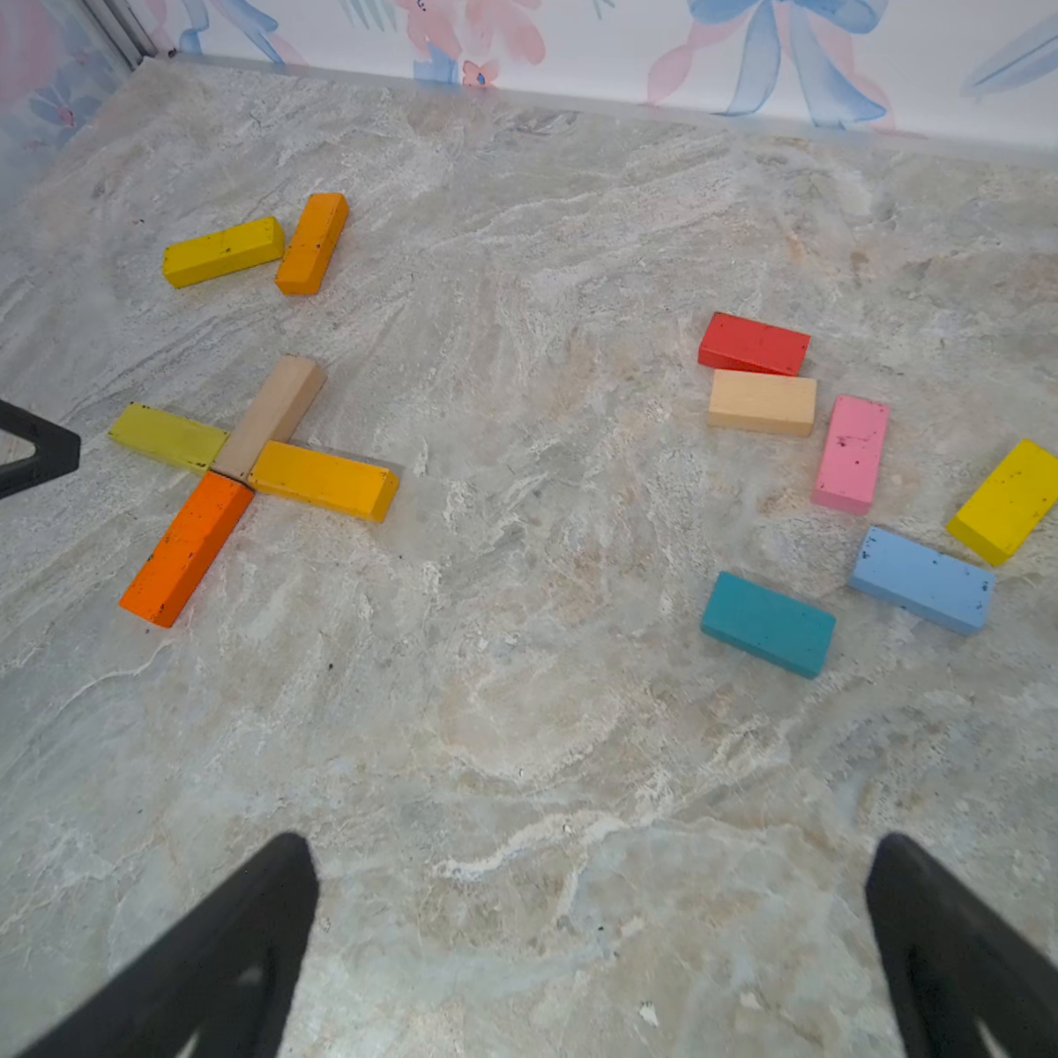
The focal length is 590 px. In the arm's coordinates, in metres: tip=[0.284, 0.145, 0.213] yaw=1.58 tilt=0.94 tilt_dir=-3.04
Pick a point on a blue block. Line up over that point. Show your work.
Blue block: at (754, 619)
Going straight down, the gripper lands at: (650, 860)
Error right in the image: about 0.055 m
Error up in the image: about 0.100 m
Image right, in the arm's axes = (cos(yaw), sin(yaw)) = (cos(1.58), sin(1.58)) = (-0.009, 1.000)
Image up, in the arm's axes = (-sin(yaw), cos(yaw)) = (-1.000, -0.009)
Move = error right * image right + error up * image up = 0.055 * (-0.009, 1.000) + 0.100 * (-1.000, -0.009) = (-0.100, 0.054) m
New position = tip + move = (0.284, 0.145) + (-0.100, 0.054) = (0.184, 0.199) m
Distance to move = sqrt((-0.100)^2 + 0.054^2) = 0.114 m
Lined up to begin with (within 0.02 m)? 0.114 >= 0.02, so no
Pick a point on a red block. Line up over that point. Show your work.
Red block: at (742, 343)
Going straight down, the gripper lands at: (650, 860)
Error right in the image: about 0.065 m
Error up in the image: about 0.264 m
Image right, in the arm's axes = (cos(yaw), sin(yaw)) = (cos(1.58), sin(1.58)) = (-0.009, 1.000)
Image up, in the arm's axes = (-sin(yaw), cos(yaw)) = (-1.000, -0.009)
Move = error right * image right + error up * image up = 0.065 * (-0.009, 1.000) + 0.264 * (-1.000, -0.009) = (-0.265, 0.063) m
New position = tip + move = (0.284, 0.145) + (-0.265, 0.063) = (0.019, 0.208) m
Distance to move = sqrt((-0.265)^2 + 0.063^2) = 0.272 m
Lined up to begin with (within 0.02 m)? 0.272 >= 0.02, so no
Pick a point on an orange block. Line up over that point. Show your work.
Orange block: at (178, 563)
Going straight down, the gripper lands at: (650, 860)
Error right in the image: about -0.272 m
Error up in the image: about 0.141 m
Image right, in the arm's axes = (cos(yaw), sin(yaw)) = (cos(1.58), sin(1.58)) = (-0.009, 1.000)
Image up, in the arm's axes = (-sin(yaw), cos(yaw)) = (-1.000, -0.009)
Move = error right * image right + error up * image up = -0.272 * (-0.009, 1.000) + 0.141 * (-1.000, -0.009) = (-0.139, -0.273) m
New position = tip + move = (0.284, 0.145) + (-0.139, -0.273) = (0.145, -0.128) m
Distance to move = sqrt((-0.139)^2 + (-0.273)^2) = 0.306 m
Lined up to begin with (within 0.02 m)? 0.306 >= 0.02, so no
